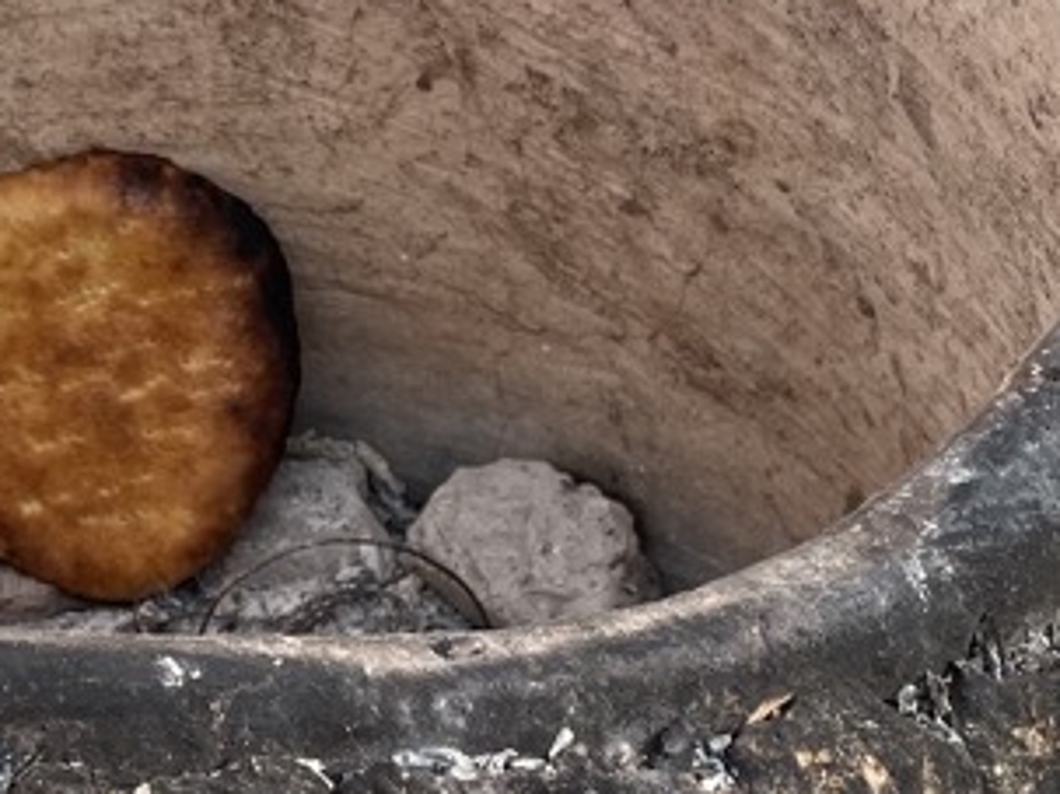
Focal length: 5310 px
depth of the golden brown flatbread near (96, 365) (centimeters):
203.5
